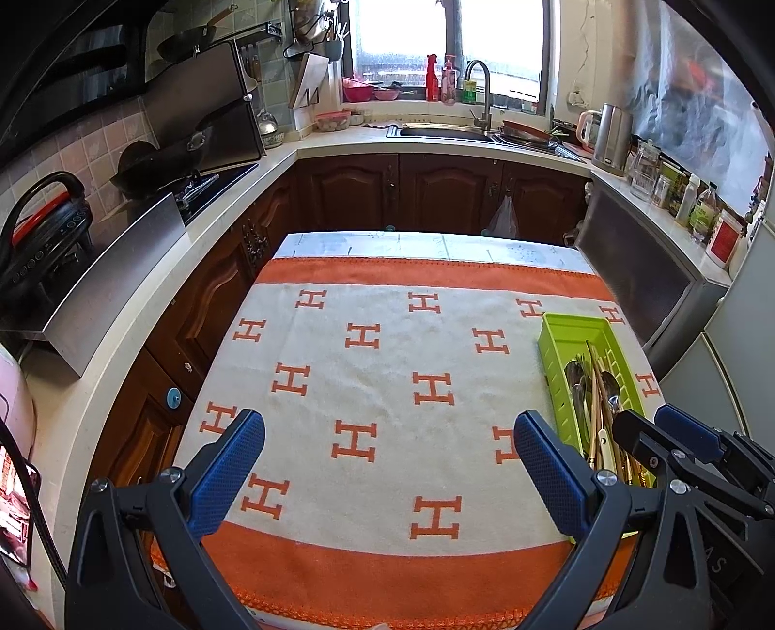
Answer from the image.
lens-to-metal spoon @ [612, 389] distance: 29.4 cm
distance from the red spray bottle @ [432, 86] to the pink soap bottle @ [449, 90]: 8.6 cm
